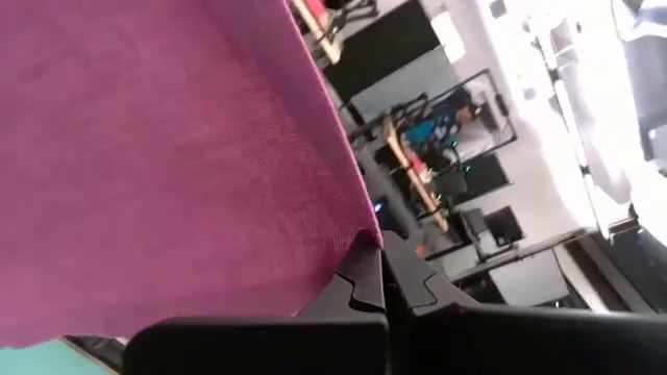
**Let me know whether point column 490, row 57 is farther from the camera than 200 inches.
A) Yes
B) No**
B)

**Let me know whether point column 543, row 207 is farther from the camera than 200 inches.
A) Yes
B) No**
B)

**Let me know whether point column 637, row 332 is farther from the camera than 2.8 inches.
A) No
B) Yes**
A)

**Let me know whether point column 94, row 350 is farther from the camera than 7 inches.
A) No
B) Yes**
B)

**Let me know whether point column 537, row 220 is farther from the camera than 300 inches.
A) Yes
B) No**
B)

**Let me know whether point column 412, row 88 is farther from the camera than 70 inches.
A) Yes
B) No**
A)

